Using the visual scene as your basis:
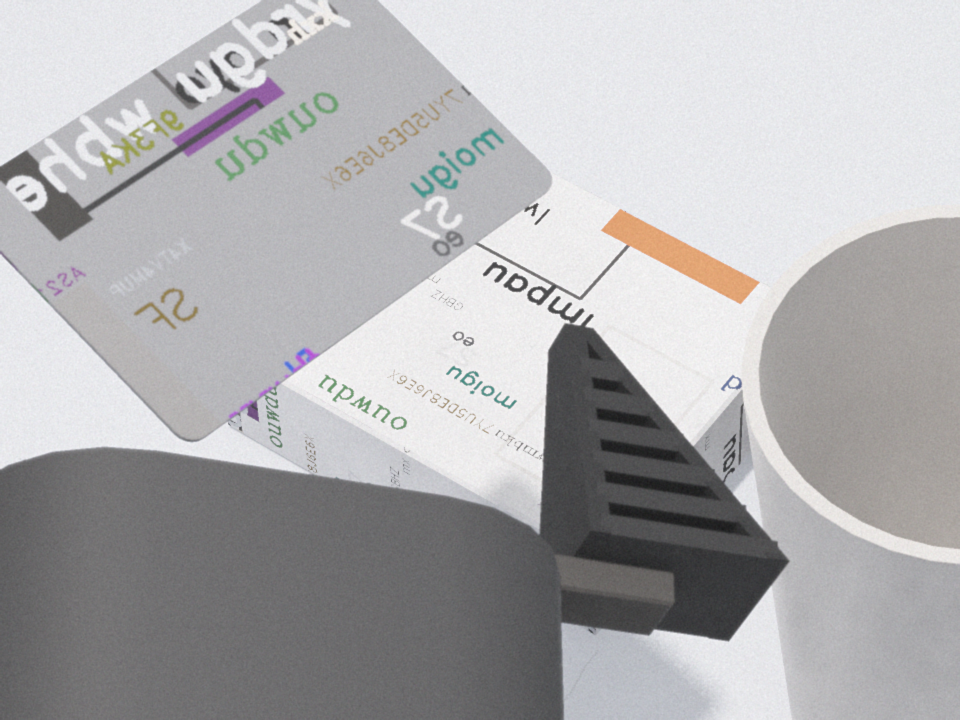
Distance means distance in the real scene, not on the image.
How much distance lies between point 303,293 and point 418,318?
19.5 centimetres

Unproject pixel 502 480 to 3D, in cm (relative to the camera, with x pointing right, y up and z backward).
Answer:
(0.4, -2.4, -79.1)

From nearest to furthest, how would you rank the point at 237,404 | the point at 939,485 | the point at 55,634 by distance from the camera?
the point at 55,634 → the point at 237,404 → the point at 939,485

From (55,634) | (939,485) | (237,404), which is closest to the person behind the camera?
(55,634)

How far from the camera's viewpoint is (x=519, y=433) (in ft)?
2.618

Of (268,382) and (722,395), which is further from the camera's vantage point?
(722,395)

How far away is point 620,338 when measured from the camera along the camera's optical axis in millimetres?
812

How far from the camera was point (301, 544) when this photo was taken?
0.568m

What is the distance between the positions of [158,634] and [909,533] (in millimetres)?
269

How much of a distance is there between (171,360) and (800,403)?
17.2cm

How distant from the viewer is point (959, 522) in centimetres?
78.7

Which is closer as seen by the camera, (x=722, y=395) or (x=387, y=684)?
(x=387, y=684)

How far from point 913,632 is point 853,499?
73 mm

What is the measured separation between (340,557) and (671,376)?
0.806 ft

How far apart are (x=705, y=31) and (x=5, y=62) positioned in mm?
157

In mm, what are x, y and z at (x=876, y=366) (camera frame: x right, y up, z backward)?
(74, -1, -754)

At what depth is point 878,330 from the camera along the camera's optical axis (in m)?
0.747

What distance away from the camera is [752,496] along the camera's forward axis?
2.691 feet

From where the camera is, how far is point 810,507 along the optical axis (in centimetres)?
69.2

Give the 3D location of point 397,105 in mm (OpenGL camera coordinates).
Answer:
(-13, 41, -649)

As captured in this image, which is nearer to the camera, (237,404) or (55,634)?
(55,634)

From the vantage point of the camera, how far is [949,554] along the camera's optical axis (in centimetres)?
68.4

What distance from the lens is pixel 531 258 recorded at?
82.6cm
